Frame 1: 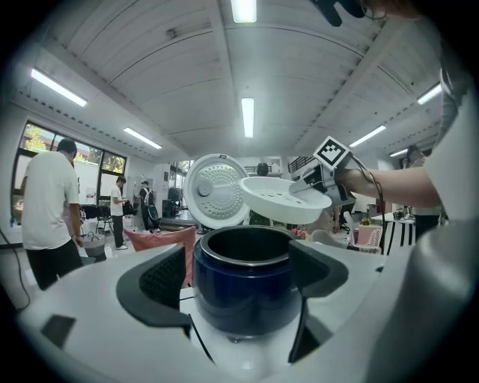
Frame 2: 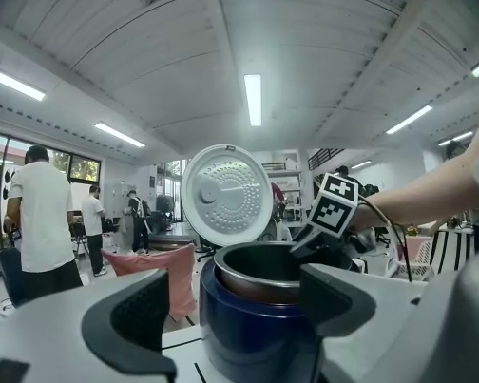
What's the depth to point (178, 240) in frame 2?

It's about 3.70 m away.

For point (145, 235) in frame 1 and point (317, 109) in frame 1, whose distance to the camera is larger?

Probably point (317, 109) in frame 1.

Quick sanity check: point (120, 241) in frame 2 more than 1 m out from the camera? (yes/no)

Yes.

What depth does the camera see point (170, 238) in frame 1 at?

Around 0.77 m.

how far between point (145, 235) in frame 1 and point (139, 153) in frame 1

The distance is about 4.28 m.

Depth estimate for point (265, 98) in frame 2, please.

About 2.23 m from the camera.

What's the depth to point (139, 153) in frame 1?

About 3.28 m from the camera.

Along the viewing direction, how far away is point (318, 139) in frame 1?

Around 2.97 m.

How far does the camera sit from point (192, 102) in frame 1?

Somewhere near 1.74 m.

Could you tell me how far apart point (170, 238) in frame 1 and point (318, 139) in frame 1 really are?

About 4.28 m, straight-line.

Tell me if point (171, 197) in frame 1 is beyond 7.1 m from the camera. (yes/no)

No.

